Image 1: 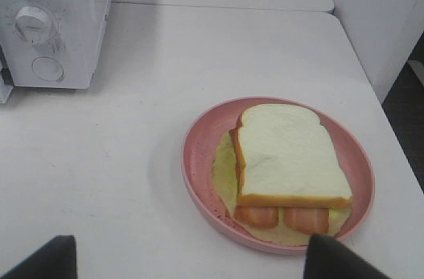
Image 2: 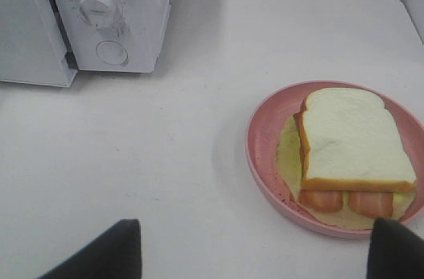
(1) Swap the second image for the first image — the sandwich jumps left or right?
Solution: left
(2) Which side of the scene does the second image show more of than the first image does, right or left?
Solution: left
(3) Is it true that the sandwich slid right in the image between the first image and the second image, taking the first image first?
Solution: yes
